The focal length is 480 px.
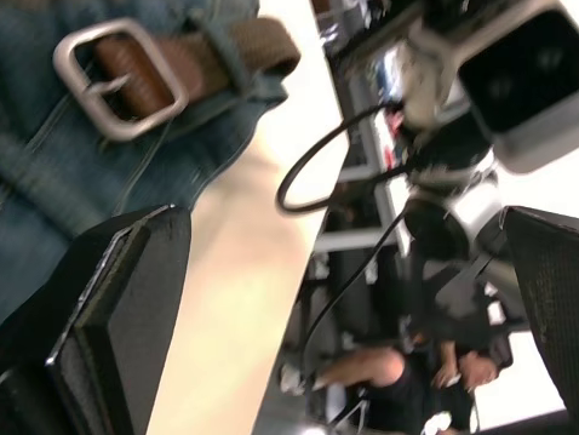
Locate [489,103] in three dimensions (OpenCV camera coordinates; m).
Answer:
(0.071, -0.040, 0.167)

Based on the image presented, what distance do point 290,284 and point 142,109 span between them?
185 mm

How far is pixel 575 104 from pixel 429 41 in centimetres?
5.8

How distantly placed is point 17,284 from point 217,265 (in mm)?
122

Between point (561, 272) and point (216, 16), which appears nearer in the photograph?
point (561, 272)

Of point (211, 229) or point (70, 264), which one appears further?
point (211, 229)

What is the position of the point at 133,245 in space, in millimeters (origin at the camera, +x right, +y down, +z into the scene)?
(-23, 4, 72)

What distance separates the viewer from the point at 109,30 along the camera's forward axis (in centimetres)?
18.5

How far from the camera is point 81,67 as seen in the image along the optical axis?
0.177 meters

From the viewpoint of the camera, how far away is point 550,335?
0.082 metres

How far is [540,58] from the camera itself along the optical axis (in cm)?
15.6

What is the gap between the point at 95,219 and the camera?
0.606 feet

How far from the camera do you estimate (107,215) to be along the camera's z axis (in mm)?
193

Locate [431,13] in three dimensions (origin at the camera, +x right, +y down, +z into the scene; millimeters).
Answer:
(54, -77, 178)

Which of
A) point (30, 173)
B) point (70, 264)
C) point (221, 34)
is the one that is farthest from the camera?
point (221, 34)

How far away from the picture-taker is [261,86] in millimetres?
288

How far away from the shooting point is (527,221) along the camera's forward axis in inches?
3.53

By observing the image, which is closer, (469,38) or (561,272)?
(561,272)

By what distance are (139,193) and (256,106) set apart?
0.107m

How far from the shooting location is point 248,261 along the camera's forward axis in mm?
299

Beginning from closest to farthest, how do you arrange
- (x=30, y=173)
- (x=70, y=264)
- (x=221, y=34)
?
1. (x=70, y=264)
2. (x=30, y=173)
3. (x=221, y=34)

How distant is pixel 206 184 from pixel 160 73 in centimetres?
7.5
